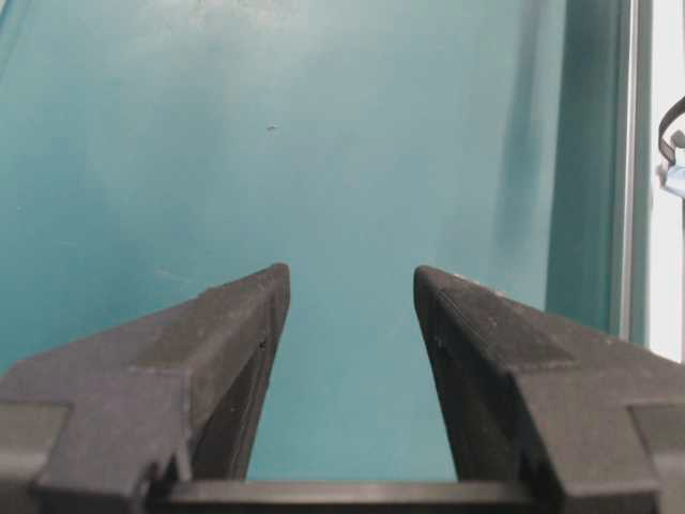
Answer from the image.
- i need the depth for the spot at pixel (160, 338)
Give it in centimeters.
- 9.1 centimeters from the camera.
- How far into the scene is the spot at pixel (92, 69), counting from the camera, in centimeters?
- It's roughly 25.7 centimeters from the lens.
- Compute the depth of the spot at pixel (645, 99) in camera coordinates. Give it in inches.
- Estimated at 9.5 inches.
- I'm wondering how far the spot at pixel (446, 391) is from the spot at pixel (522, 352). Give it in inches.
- It comes to 1.8 inches.
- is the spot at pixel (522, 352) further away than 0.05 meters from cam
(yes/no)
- yes
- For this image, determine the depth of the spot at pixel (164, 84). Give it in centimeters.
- It's about 25.7 centimeters away.
